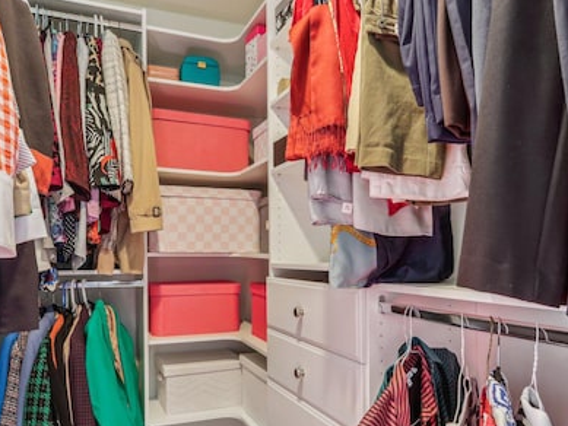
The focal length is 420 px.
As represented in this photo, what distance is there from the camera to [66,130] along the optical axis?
144cm

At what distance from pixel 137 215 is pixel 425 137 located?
1.15 meters

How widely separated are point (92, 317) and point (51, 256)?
28 centimetres

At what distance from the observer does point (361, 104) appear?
0.79 metres

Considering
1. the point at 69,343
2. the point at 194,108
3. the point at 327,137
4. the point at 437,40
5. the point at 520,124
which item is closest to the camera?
the point at 520,124

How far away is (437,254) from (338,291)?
263 mm

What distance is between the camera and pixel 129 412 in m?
1.53

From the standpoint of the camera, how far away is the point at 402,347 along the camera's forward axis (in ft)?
3.13

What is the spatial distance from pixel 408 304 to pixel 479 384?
0.77 feet

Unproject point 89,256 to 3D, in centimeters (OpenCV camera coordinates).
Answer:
(-81, 18, 171)

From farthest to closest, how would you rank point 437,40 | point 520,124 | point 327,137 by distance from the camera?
point 327,137
point 437,40
point 520,124

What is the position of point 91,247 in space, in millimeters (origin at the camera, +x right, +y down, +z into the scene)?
(-789, 144, 1686)

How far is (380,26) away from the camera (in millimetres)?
825

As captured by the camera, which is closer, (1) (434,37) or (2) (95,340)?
(1) (434,37)

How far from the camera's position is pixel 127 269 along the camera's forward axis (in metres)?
1.74

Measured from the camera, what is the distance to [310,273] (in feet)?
4.80

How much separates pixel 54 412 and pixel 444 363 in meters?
1.28

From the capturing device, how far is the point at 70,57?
1.59 metres

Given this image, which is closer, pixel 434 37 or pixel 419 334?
pixel 434 37

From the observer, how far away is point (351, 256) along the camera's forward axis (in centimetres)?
101

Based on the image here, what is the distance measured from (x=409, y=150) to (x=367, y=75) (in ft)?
0.53

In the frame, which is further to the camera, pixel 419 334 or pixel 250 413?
pixel 250 413

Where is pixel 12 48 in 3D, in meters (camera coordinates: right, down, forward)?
(-0.56, -0.33, 0.87)
